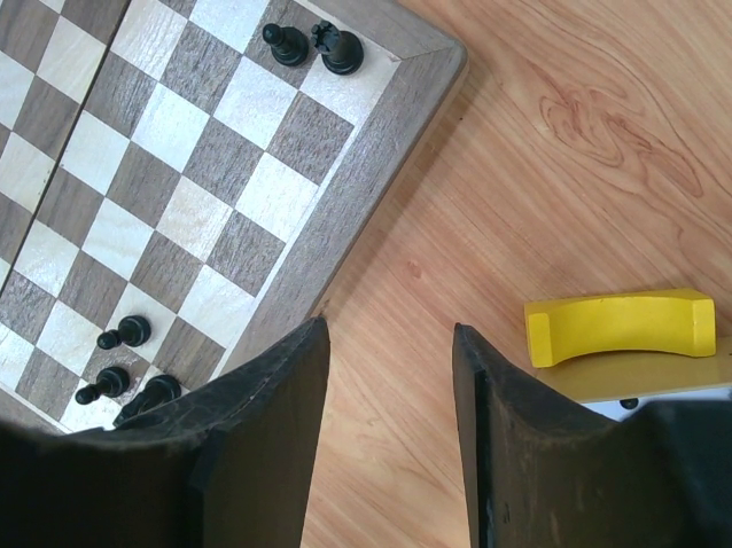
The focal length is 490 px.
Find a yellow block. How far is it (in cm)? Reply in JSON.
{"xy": [654, 320], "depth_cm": 21.3}
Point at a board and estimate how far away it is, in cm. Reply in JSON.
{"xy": [235, 154], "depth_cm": 22.2}
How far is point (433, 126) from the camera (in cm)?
22.9
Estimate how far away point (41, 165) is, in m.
0.24
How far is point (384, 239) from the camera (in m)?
0.24
